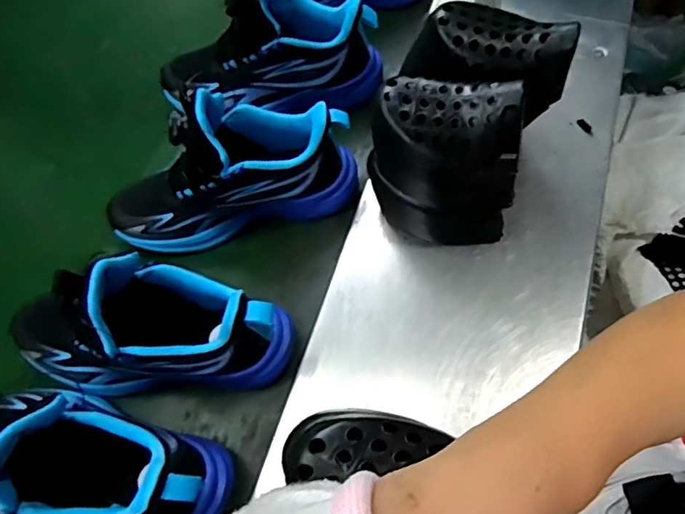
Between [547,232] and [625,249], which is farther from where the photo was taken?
[625,249]

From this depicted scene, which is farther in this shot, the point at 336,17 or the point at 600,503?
the point at 336,17

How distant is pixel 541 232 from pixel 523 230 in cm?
1.9

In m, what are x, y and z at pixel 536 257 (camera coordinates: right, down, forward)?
(0.188, 0.000, 0.512)

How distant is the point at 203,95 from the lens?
1.635 ft

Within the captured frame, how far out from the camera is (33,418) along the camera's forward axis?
406mm

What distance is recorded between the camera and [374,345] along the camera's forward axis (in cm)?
50.5

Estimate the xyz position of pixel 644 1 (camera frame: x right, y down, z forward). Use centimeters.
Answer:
(69.7, -59.1, 120.6)

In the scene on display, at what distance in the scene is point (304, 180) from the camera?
549 millimetres

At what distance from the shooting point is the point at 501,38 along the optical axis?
0.432m

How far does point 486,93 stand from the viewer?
419 millimetres

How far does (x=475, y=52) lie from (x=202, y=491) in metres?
0.399

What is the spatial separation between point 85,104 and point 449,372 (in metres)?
0.568

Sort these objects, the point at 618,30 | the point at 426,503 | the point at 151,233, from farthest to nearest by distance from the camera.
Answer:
the point at 618,30 → the point at 151,233 → the point at 426,503

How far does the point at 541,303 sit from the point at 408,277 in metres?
0.128

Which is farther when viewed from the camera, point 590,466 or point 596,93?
point 596,93

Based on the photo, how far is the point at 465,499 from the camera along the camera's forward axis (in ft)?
0.631

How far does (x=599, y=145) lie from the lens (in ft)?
1.837

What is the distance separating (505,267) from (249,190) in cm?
24.7

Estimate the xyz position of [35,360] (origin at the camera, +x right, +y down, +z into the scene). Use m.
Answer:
(-0.249, 0.089, 0.527)

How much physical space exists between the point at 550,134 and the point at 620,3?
0.803ft

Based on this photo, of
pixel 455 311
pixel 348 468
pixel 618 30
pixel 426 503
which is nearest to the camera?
pixel 426 503

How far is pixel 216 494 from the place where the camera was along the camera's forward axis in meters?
0.447
